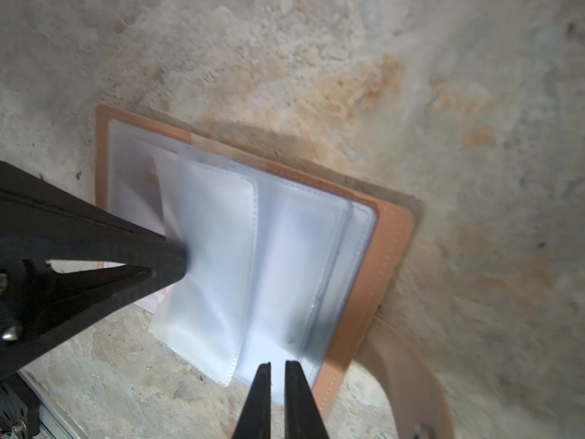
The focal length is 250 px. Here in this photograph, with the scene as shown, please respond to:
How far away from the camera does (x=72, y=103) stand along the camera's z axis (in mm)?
151

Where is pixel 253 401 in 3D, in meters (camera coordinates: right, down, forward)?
(-0.011, 0.049, 0.067)

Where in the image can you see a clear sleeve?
(212,243)

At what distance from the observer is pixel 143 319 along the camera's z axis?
0.507 feet

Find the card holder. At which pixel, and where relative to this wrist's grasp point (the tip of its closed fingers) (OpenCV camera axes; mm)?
[391, 235], offset (43, -51, 2)

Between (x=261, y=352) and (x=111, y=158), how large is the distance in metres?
0.133

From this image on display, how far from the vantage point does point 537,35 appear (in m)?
0.075

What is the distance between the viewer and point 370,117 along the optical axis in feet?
0.302

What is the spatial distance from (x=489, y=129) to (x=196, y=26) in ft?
0.394

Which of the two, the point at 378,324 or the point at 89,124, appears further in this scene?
the point at 89,124

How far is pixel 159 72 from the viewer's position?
12.3 centimetres

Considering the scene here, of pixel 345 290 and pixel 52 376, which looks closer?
pixel 345 290

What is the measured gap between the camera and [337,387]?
0.107 meters

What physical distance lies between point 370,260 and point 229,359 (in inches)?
3.44

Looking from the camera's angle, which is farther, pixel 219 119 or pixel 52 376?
pixel 52 376

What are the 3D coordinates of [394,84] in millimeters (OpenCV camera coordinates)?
(34, -42, 88)

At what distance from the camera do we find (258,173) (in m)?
0.104

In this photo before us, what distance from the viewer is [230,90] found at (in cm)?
11.0

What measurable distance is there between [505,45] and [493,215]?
4.5 cm
